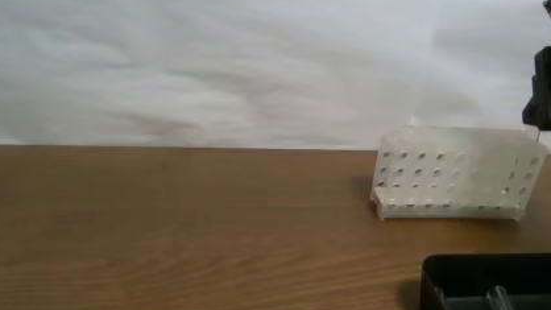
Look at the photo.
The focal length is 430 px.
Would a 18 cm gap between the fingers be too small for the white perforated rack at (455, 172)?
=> Nope
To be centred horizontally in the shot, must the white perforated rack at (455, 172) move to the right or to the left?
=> left
